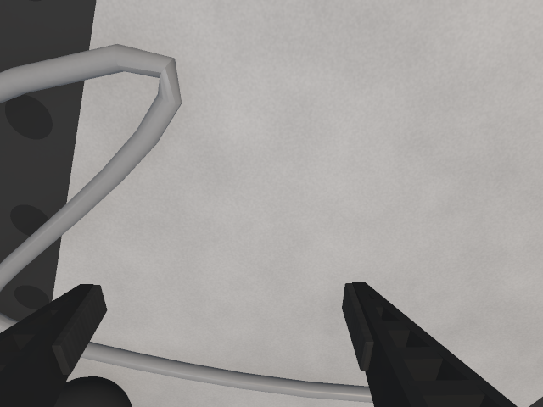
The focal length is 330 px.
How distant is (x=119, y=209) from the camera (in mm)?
104

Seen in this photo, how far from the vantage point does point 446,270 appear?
0.114m

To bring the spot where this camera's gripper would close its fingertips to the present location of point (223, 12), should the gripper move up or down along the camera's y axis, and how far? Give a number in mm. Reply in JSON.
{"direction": "up", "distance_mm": 70}

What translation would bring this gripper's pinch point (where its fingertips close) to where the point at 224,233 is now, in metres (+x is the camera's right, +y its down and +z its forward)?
(-0.003, -0.015, 0.019)

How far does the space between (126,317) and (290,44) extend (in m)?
0.111

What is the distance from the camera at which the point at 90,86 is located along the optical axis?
86mm

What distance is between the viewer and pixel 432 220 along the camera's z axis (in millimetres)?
105

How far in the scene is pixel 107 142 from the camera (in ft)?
0.306

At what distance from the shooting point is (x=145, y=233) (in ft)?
0.354

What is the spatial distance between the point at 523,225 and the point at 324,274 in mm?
65

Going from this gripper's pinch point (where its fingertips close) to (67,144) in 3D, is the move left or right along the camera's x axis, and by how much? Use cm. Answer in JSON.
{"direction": "left", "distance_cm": 4.5}

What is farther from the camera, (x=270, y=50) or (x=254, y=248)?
(x=254, y=248)

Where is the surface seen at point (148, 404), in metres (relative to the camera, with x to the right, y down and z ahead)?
(-0.057, 0.093, 0.154)

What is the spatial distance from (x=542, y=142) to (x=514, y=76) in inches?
0.87

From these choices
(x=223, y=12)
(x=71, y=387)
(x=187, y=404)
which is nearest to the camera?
(x=223, y=12)

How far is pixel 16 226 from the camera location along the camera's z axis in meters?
0.108

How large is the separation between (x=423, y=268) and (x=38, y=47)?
0.129 m

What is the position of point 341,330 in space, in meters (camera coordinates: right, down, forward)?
(0.027, 0.049, 0.129)

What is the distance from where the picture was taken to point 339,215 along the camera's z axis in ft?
0.341

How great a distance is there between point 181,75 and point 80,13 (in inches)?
1.03

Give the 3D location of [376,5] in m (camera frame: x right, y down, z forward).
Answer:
(0.024, -0.046, 0.077)

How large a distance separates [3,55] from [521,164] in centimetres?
14.1

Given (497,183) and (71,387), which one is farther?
(71,387)

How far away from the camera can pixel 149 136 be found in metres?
0.086

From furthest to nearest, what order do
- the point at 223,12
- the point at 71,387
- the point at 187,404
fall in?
the point at 187,404 > the point at 71,387 > the point at 223,12

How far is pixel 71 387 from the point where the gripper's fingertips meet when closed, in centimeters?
8.7
